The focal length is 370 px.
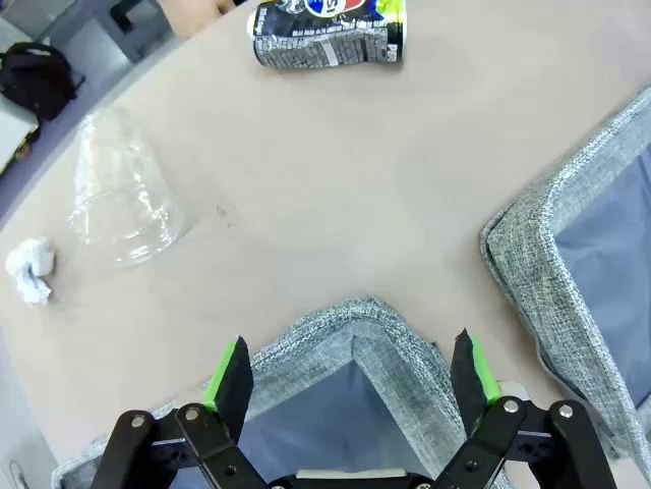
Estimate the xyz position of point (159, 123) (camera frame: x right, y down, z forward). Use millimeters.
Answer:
(-147, -108, 282)

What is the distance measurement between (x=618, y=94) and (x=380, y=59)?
208 millimetres

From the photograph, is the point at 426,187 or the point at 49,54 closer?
the point at 426,187

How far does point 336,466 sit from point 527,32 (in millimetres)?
368

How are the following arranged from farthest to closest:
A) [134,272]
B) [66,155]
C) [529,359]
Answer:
[66,155] → [134,272] → [529,359]

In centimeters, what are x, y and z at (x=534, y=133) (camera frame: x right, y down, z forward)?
(14.9, -8.4, 23.2)

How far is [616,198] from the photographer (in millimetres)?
209

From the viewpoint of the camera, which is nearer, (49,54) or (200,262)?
(200,262)

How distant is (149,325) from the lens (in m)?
0.26

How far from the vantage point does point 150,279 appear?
26.6cm

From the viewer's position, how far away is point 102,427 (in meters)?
0.26

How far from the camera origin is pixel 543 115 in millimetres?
232

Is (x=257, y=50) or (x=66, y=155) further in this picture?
(x=66, y=155)

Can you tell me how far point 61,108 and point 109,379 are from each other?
70.81 inches

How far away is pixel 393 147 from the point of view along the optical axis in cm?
24.7

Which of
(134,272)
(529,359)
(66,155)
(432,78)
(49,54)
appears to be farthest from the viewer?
(49,54)

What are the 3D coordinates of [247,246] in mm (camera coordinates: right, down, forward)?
(-58, -3, 256)

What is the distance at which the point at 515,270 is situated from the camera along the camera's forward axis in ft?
0.60

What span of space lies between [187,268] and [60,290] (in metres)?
0.15

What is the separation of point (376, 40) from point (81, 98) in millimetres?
1757

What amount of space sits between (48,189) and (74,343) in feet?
0.53

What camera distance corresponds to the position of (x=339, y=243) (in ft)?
0.81

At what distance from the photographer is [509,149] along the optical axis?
0.23 m
